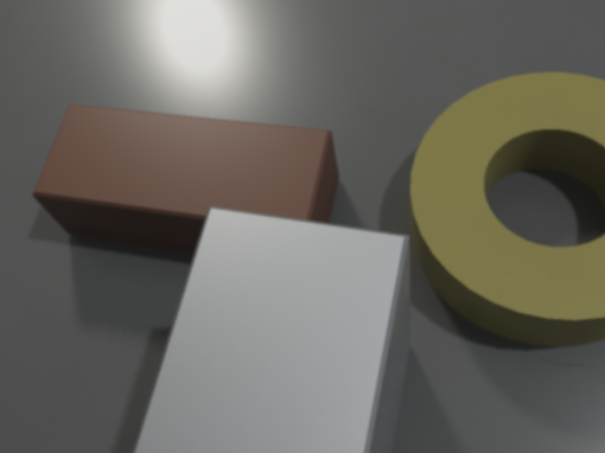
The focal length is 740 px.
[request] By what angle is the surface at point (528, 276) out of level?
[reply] 0 degrees
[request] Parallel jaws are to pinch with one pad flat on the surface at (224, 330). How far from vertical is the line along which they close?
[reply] 0 degrees
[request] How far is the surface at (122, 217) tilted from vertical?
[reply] 0 degrees
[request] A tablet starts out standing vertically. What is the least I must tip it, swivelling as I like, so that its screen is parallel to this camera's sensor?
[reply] 62 degrees
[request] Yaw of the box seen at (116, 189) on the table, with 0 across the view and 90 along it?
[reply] 12 degrees
